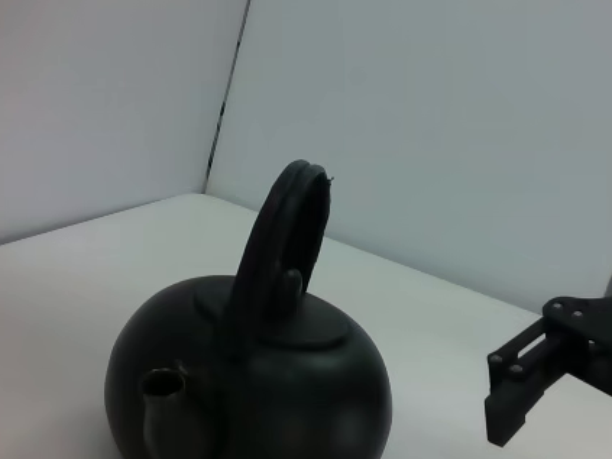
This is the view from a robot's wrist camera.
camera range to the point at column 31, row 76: 61 cm
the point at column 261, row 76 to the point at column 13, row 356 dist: 46 cm
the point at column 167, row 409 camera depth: 32 cm
